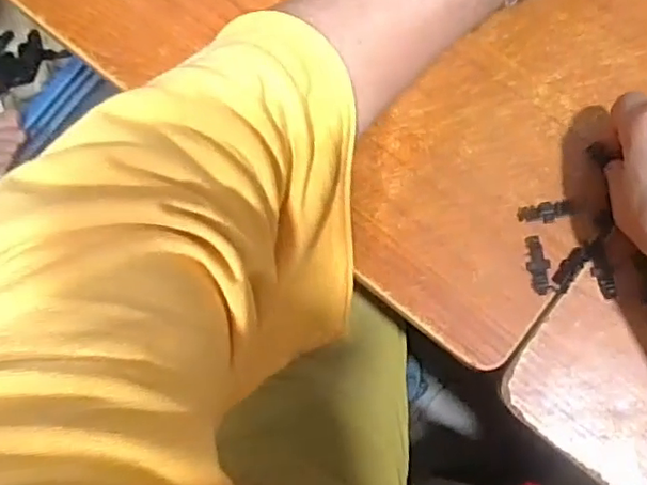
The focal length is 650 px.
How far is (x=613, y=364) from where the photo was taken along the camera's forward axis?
361 millimetres

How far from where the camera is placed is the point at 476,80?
413mm

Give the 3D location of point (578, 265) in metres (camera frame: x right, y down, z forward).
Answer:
(0.155, 0.015, 0.374)

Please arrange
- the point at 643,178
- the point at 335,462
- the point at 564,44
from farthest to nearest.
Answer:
1. the point at 335,462
2. the point at 564,44
3. the point at 643,178

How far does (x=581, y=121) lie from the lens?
39.4 centimetres

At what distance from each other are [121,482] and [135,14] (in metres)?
0.375

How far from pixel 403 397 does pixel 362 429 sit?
0.183ft

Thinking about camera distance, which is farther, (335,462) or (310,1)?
(335,462)

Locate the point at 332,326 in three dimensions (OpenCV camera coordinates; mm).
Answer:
(7, 45, 358)

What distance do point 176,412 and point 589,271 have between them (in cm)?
26.7

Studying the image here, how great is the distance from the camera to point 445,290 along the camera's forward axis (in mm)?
389

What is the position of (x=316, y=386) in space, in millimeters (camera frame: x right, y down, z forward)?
(-1, 105, 495)

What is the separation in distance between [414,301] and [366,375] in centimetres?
14.4

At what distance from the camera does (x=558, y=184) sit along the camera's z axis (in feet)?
1.279

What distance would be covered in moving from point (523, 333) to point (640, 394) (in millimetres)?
76

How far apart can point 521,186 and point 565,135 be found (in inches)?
1.81

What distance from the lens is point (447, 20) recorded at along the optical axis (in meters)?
0.327

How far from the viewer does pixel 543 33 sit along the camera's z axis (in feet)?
1.359

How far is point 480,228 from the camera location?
394 millimetres

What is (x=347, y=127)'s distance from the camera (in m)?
0.306

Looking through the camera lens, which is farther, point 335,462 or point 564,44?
point 335,462

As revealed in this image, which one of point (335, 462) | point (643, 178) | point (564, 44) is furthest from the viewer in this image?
point (335, 462)
